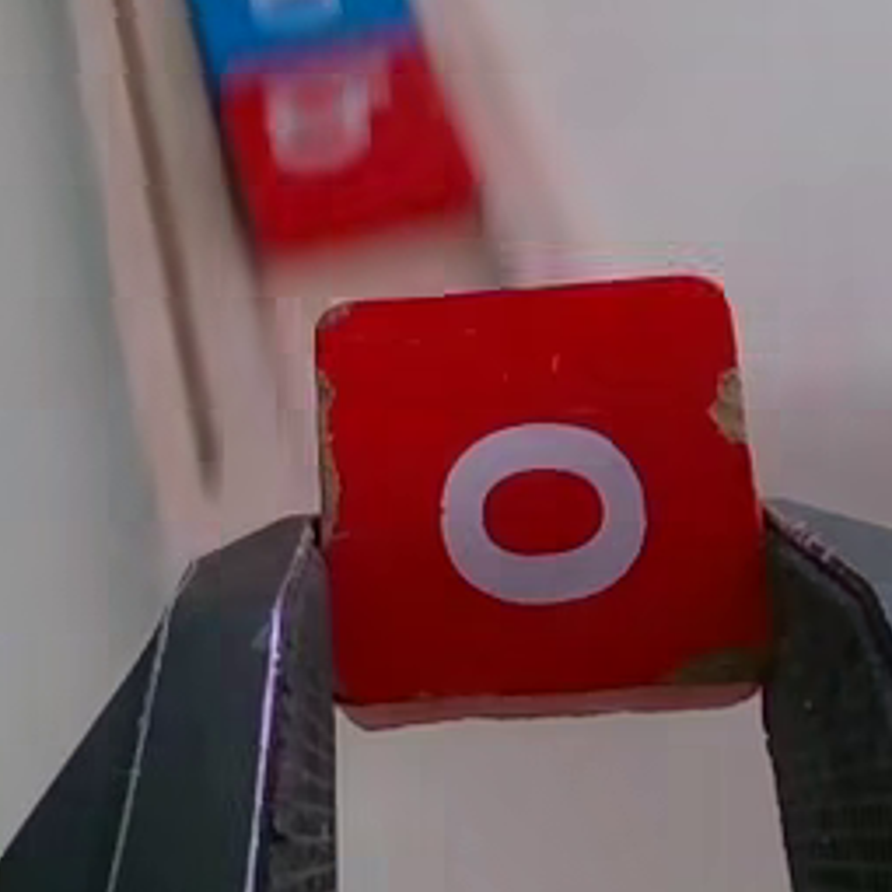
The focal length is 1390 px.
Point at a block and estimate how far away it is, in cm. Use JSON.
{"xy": [536, 494], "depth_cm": 9.9}
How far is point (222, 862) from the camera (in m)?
0.063
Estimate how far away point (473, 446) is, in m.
0.100
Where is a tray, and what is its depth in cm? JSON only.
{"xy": [162, 82], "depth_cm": 20.6}
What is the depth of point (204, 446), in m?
0.175
